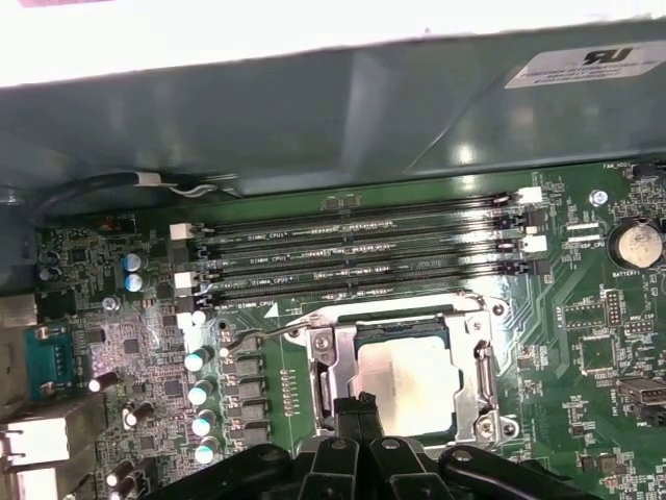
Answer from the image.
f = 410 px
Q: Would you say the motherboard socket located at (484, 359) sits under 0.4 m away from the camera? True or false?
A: true
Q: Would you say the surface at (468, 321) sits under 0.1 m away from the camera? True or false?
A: false
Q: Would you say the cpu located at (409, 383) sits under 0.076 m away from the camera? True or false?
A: false
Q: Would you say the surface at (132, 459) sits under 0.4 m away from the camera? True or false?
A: true
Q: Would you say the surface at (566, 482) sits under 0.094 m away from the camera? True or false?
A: false
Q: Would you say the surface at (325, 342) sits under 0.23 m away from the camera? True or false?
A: true
